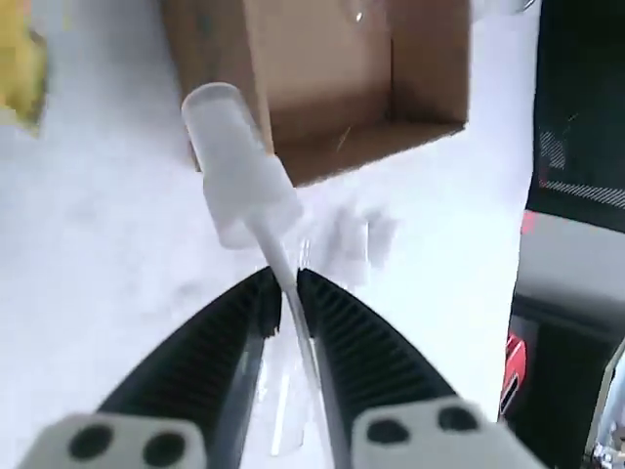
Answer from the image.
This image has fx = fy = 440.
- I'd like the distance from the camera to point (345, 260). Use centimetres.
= 28
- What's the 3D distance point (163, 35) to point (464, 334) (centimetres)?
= 36
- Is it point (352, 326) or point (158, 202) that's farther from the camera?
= point (158, 202)
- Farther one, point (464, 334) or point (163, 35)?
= point (464, 334)
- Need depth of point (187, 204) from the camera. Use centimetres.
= 20
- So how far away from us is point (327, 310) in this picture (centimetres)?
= 11
